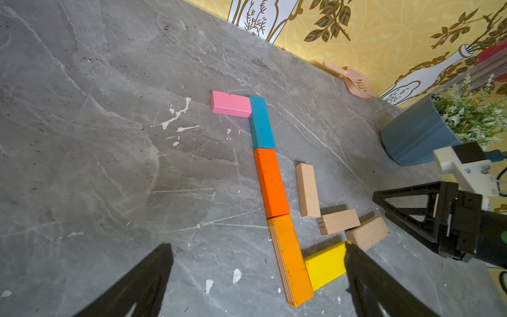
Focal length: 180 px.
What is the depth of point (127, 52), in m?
0.24
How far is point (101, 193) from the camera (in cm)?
16.6
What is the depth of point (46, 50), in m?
0.20
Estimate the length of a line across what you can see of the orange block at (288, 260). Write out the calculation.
True size ≈ 3.1 cm
Opposite edges: (278, 263), (302, 257)
Apparent size = √((302 − 278)² + (263 − 257)²) = 25 px
